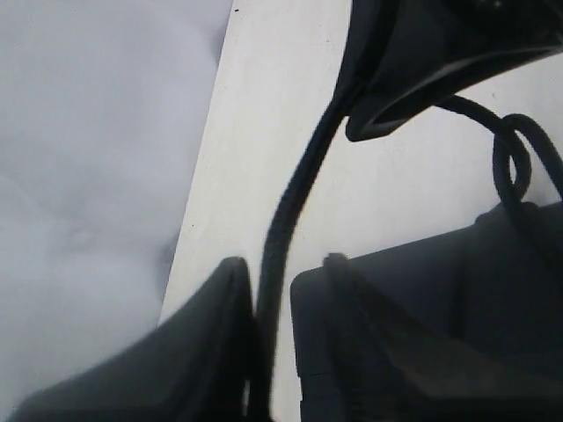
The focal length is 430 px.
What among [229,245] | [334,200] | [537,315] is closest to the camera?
[537,315]

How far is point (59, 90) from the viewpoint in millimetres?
394

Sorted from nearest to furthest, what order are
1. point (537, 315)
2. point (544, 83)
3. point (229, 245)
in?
point (537, 315) → point (544, 83) → point (229, 245)

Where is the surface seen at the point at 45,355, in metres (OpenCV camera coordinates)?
(-0.202, 0.142, 0.377)

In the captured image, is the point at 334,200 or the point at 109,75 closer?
the point at 334,200

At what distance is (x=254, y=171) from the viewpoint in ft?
1.45

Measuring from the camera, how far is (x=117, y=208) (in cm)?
43.5

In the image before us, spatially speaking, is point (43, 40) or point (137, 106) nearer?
point (43, 40)

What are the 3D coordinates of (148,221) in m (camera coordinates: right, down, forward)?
(-0.140, 0.033, 0.461)

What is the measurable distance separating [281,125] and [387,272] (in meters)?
0.23

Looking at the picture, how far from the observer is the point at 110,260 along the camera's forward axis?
16.82 inches

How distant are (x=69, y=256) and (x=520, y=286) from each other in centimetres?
36.0

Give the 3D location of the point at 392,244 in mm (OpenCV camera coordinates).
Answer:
(83, 40, 320)

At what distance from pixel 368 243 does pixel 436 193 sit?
63 millimetres

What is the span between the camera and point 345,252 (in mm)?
343

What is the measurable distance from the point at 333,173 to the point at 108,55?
0.832 feet

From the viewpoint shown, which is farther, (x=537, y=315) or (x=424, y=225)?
(x=424, y=225)

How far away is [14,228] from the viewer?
0.36m

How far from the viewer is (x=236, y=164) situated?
46.2 cm

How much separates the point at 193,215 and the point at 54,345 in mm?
177

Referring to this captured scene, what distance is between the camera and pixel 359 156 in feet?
1.20

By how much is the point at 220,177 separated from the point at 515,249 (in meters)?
0.32

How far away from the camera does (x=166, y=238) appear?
47.7 centimetres
